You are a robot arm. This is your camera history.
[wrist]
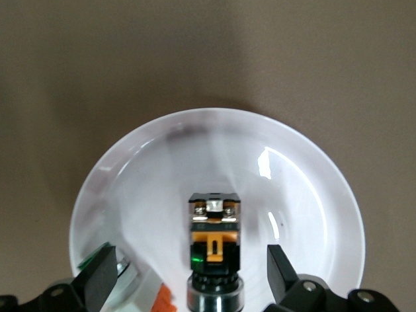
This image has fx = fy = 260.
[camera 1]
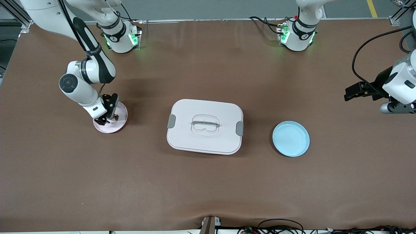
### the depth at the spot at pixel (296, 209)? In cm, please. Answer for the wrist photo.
16.8 cm

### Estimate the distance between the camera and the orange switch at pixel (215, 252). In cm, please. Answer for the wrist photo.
14.0 cm

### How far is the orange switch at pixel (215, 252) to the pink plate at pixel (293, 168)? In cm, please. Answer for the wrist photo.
7.1 cm

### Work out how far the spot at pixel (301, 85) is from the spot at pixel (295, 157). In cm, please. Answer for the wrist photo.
4.5 cm

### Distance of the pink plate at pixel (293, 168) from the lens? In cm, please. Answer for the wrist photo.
16.2 cm

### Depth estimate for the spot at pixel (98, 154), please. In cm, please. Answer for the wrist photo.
17.2 cm

